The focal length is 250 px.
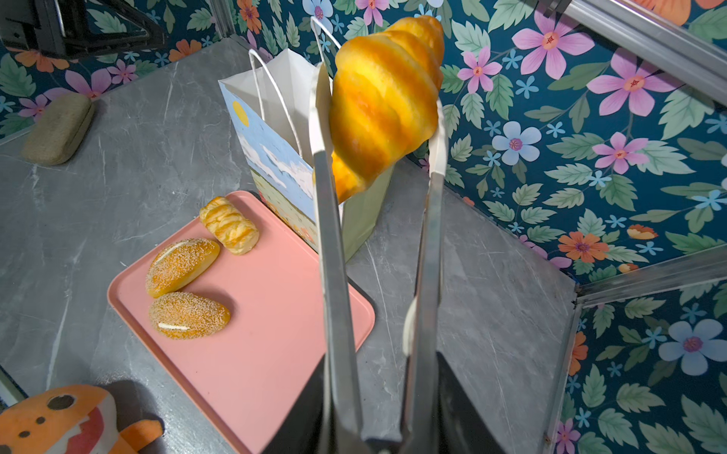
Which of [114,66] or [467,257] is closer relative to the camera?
[467,257]

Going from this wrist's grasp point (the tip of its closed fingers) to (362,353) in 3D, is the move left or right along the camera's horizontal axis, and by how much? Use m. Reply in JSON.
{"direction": "left", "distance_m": 0.031}

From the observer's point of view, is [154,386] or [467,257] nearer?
[154,386]

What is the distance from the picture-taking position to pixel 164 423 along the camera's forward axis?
1.196 ft

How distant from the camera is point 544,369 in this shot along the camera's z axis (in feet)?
1.632

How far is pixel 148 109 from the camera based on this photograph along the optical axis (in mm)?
584

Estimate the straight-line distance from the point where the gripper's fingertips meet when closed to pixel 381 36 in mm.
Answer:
137

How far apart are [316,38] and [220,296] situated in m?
0.563

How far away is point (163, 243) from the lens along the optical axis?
0.457 meters

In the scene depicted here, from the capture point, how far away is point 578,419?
1.571ft

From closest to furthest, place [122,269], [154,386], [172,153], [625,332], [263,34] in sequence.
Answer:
[154,386], [122,269], [625,332], [172,153], [263,34]

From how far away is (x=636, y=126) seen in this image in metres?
0.377

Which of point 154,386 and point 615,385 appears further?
point 615,385

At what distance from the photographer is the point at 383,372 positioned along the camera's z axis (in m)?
0.443

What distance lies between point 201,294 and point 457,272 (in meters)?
0.489

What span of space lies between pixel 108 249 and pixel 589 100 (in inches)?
32.61

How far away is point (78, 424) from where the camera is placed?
298 mm

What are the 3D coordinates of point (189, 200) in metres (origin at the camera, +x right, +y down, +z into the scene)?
(-0.384, -0.035, 0.512)

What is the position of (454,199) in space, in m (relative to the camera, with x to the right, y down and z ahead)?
(0.184, -0.044, 0.635)

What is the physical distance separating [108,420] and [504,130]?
2.405ft

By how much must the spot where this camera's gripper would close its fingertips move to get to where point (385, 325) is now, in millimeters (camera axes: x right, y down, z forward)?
(10, 135, 383)

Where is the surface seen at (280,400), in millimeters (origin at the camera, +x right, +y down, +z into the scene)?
(-156, 265, 397)

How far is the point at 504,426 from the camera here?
44.2cm

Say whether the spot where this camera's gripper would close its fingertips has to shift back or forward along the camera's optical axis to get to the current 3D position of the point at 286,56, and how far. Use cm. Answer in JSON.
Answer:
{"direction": "forward", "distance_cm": 26.2}

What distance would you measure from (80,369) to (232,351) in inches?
7.98

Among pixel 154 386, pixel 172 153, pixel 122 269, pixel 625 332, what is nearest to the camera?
pixel 154 386

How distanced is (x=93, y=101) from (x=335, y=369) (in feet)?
2.798
